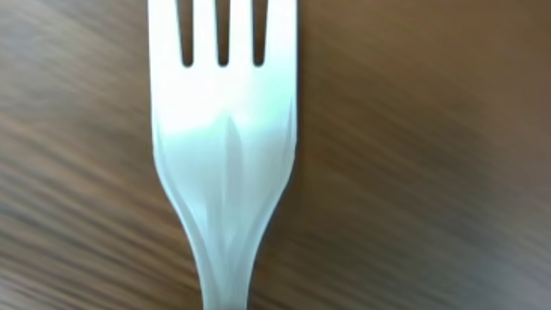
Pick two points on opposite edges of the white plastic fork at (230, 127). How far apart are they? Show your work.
Real span ≈ 2.9 cm
Edge pixels: (152, 127), (295, 127)
Span in the image = 295 - 152 = 143 px
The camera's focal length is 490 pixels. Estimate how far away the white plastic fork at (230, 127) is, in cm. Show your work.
Distance = focal length * real span / span in the image = 490 * 2.9 / 143 = 9.9 cm
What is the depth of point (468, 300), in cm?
11.5
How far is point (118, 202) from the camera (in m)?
0.104
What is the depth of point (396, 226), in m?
0.110
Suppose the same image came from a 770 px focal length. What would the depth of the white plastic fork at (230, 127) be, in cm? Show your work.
Distance = focal length * real span / span in the image = 770 * 2.9 / 143 = 15.6 cm
